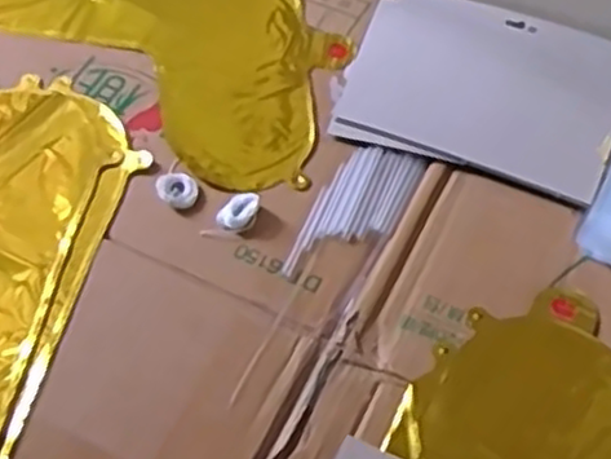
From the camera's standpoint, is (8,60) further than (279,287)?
Yes

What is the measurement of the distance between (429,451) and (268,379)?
0.111 m

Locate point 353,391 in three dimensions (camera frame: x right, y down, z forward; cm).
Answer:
(3.0, 10.3, 56.1)

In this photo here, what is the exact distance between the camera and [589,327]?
591 mm

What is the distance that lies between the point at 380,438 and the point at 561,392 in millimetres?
118

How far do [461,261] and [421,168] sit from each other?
87 millimetres

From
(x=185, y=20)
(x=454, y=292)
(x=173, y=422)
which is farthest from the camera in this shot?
(x=185, y=20)

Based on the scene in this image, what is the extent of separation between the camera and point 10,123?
68.4cm

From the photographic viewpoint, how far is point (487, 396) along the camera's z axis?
55.7cm

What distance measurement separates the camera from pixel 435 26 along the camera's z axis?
29.92 inches

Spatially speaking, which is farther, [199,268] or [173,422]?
[199,268]

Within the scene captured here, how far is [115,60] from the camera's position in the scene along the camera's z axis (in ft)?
2.398

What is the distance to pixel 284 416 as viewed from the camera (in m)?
0.551

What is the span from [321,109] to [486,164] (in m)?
0.135

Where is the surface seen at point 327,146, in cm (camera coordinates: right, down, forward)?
(1.6, -6.3, 68.0)

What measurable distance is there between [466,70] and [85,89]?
309 millimetres

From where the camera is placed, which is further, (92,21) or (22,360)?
(92,21)

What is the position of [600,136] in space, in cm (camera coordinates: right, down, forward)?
(22.1, -6.9, 68.0)

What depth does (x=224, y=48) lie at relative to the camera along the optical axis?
2.438ft

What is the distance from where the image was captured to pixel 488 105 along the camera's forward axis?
70.5cm

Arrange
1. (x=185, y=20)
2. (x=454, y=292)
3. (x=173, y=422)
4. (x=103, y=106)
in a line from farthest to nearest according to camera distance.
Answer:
(x=185, y=20)
(x=103, y=106)
(x=454, y=292)
(x=173, y=422)

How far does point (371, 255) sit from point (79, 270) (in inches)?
8.04

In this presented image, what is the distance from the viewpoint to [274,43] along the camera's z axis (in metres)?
0.746
